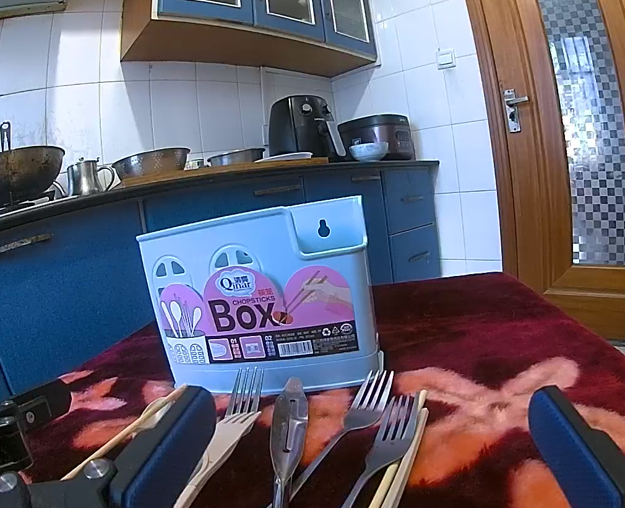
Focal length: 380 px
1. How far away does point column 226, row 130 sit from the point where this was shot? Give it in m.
1.458 m.
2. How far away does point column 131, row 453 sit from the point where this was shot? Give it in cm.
7.4 cm.
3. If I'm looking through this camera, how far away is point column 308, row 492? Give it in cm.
15.9 cm.
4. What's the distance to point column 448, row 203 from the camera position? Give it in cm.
158.7 cm.
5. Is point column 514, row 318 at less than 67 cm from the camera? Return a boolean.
True
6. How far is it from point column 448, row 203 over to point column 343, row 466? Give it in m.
1.563 m.
